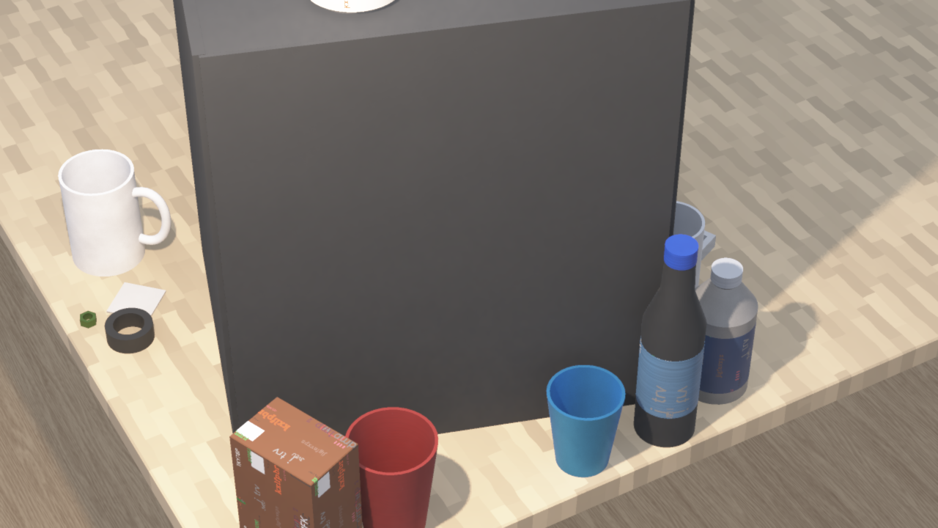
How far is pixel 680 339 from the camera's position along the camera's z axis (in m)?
1.77

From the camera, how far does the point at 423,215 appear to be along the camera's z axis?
169.0 centimetres

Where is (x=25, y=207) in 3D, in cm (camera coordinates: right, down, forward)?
(-49.1, -6.2, 213.4)

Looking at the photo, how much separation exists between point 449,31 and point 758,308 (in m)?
0.59

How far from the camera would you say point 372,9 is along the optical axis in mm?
1579

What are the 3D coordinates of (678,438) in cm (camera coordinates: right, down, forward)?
(20.1, 16.7, 185.5)

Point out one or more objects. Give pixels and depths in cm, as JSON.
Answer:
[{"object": "tile", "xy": [137, 298], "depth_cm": 201.8}]

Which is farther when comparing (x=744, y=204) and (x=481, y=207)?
(x=744, y=204)

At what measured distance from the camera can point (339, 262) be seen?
170.5 cm

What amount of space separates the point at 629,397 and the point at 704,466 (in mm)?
1172

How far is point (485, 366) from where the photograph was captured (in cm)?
182.7

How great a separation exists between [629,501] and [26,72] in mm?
1180

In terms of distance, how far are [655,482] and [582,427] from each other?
1262 mm

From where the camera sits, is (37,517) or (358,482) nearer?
(358,482)

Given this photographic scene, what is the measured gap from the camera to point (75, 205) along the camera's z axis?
6.529 ft

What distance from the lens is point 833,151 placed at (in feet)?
7.27

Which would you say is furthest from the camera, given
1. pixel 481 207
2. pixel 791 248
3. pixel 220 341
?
pixel 791 248

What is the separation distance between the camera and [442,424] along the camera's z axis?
186.6 cm
